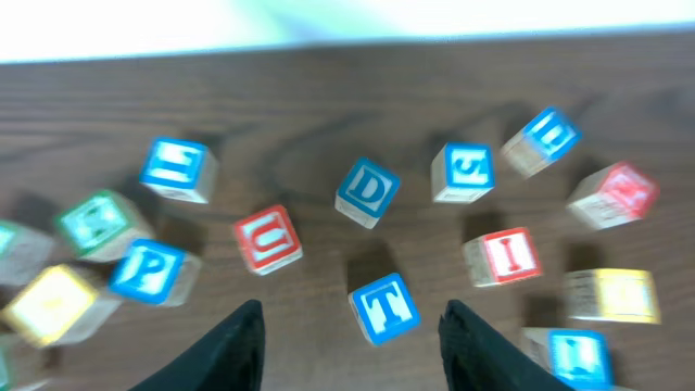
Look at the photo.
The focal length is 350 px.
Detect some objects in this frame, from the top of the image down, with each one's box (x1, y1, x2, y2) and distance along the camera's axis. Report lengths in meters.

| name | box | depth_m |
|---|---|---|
| blue letter block | [502, 106, 581, 177] | 0.228 |
| blue letter block | [140, 137, 217, 203] | 0.206 |
| blue letter block | [431, 143, 495, 203] | 0.216 |
| blue letter block | [336, 157, 400, 228] | 0.211 |
| red letter block | [567, 162, 659, 230] | 0.220 |
| green letter block | [55, 190, 152, 262] | 0.192 |
| red letter block | [233, 205, 303, 275] | 0.199 |
| green letter block | [0, 220, 54, 286] | 0.197 |
| red letter block | [464, 228, 542, 287] | 0.204 |
| blue letter block | [110, 239, 186, 305] | 0.188 |
| yellow letter block | [2, 265, 121, 348] | 0.177 |
| yellow letter block | [566, 268, 660, 324] | 0.202 |
| blue letter block | [350, 273, 420, 345] | 0.191 |
| blue letter block | [548, 329, 614, 390] | 0.191 |

